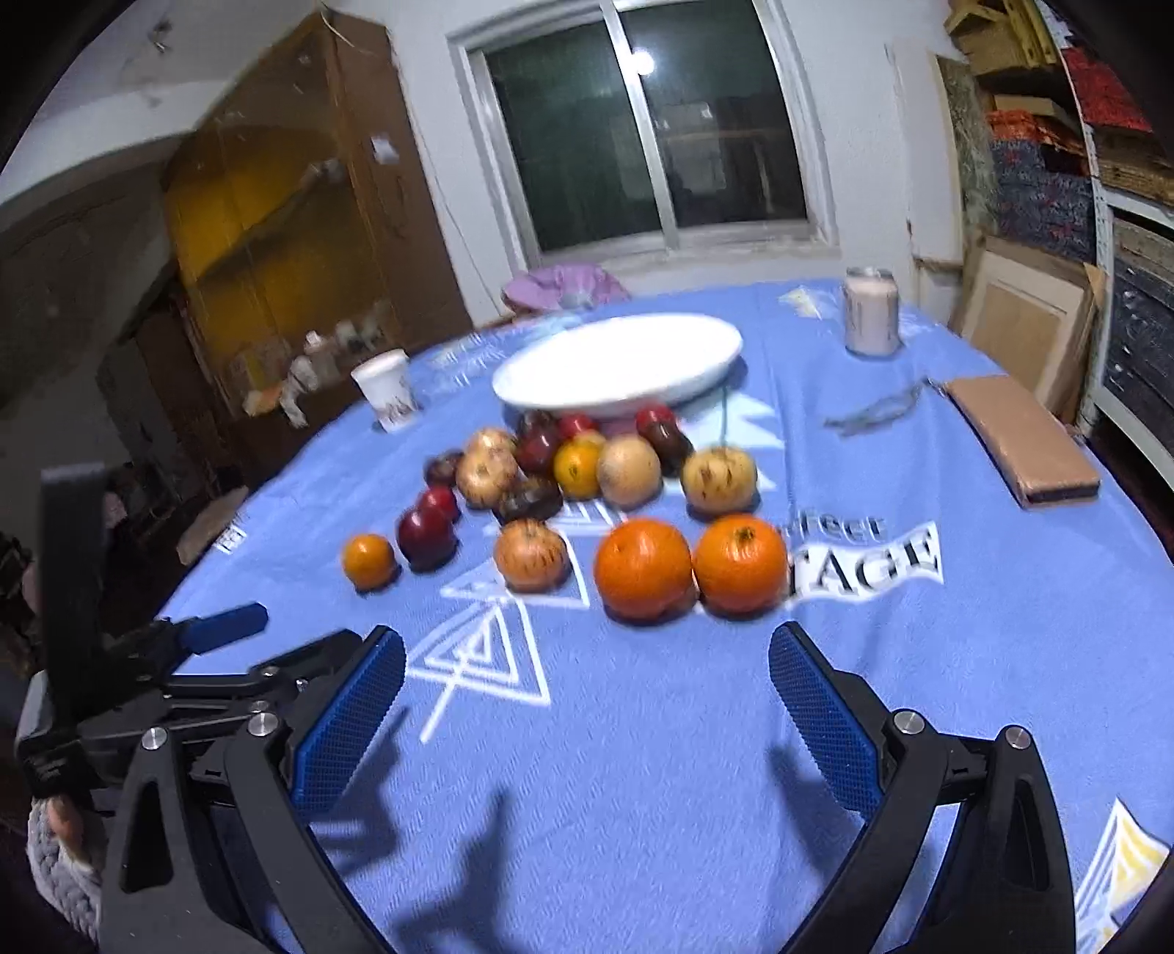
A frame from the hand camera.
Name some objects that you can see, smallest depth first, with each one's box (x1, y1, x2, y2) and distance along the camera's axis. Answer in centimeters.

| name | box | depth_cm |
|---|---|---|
| orange fruit | [693, 514, 788, 615] | 18.5 |
| orange fruit | [594, 518, 695, 621] | 19.5 |
| brown onion | [494, 520, 569, 593] | 23.1 |
| orange fruit | [341, 534, 397, 591] | 26.4 |
| orange fruit | [553, 438, 601, 500] | 29.0 |
| brown onion | [456, 449, 519, 509] | 31.6 |
| brown onion | [466, 427, 517, 456] | 34.8 |
| white paper cup | [351, 349, 419, 432] | 48.5 |
| white oval plate | [492, 313, 743, 418] | 48.6 |

